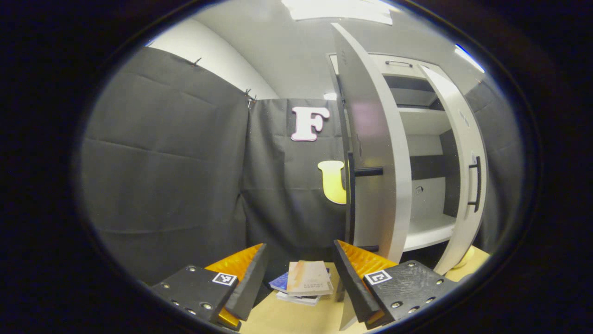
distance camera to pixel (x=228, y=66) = 140cm
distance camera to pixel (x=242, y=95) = 107cm
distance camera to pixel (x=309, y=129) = 105cm
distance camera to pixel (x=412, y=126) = 44cm
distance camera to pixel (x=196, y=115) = 67cm
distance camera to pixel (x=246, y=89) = 119cm
